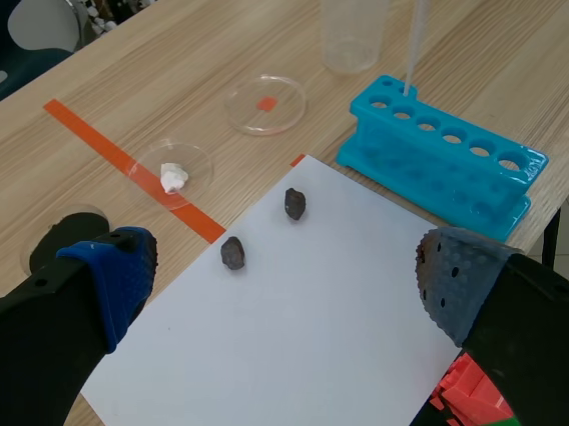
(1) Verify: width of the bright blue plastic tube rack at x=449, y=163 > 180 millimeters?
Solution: no
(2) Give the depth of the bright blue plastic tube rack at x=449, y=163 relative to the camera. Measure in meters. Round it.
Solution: 0.32 meters
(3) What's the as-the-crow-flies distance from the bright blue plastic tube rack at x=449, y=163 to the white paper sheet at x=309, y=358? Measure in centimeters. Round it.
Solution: 20 centimeters
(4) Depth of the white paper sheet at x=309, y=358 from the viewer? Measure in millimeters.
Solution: 298 millimeters
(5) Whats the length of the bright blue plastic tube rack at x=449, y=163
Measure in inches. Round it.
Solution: 7 inches
